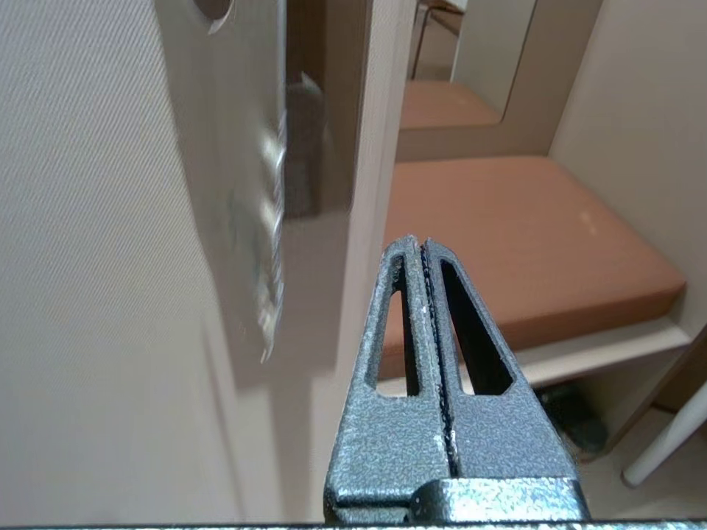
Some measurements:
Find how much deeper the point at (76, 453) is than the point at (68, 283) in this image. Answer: 83 mm
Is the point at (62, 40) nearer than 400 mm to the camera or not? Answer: yes
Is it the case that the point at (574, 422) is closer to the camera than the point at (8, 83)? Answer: no
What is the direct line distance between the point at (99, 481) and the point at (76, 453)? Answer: 44 mm
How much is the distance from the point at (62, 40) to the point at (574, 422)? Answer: 1093 mm
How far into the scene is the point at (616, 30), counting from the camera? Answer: 842 mm
